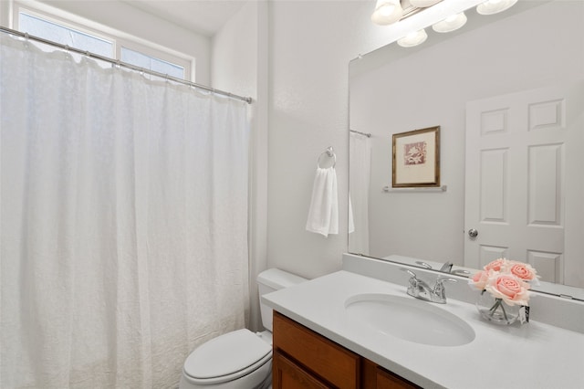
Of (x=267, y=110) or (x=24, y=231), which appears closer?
(x=24, y=231)

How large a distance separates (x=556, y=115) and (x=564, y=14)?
0.33 metres

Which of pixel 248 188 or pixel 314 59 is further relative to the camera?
pixel 248 188

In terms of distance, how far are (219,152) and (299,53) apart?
32.5 inches

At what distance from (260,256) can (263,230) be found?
0.19 metres

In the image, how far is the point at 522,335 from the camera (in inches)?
30.5

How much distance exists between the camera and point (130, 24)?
1.96m

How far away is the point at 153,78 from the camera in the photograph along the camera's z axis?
162 centimetres

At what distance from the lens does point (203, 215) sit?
1.70 m

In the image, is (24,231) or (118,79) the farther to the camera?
(118,79)

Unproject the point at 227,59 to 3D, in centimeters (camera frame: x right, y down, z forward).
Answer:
(-53, -111, 217)

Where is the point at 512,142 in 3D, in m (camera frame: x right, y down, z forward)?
(0.79, -0.18, 0.94)

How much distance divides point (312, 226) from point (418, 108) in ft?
2.58

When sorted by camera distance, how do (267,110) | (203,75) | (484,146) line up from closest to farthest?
(484,146), (267,110), (203,75)

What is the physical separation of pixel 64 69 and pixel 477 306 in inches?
79.1

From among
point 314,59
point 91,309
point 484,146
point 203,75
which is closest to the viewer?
point 484,146

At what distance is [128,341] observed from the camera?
1397mm

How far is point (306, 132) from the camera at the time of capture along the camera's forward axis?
1.66 m

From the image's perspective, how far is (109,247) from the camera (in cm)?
136

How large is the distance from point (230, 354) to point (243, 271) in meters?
0.63

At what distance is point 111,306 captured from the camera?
53.7 inches

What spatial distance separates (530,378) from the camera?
0.59m

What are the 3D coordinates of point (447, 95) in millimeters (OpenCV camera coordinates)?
(653, -416, 1103)
